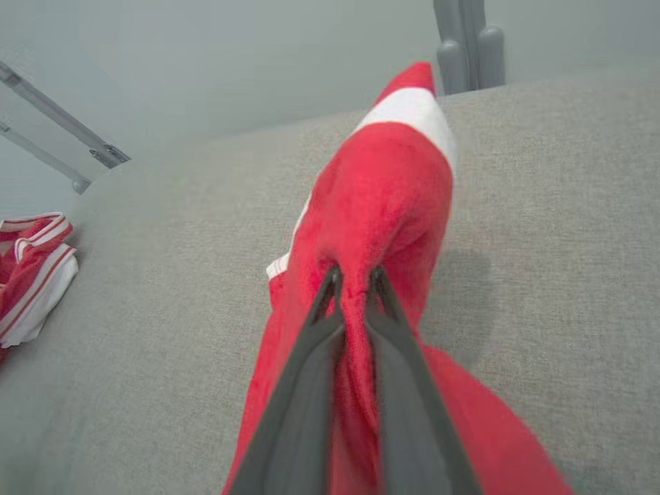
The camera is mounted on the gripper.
estimated depth of the spot at pixel 4,247	0.44m
camera proximity the spot at pixel 626,399 vs the garment near 383,200	The garment near 383,200
the spot at pixel 320,139 to the garment near 383,200 straight line	0.28m
the spot at pixel 634,98 distance from lens	0.23m
the spot at pixel 368,172 depth estimate	0.10m
closer to camera (the spot at pixel 8,62 vs the spot at pixel 320,139)	The spot at pixel 320,139
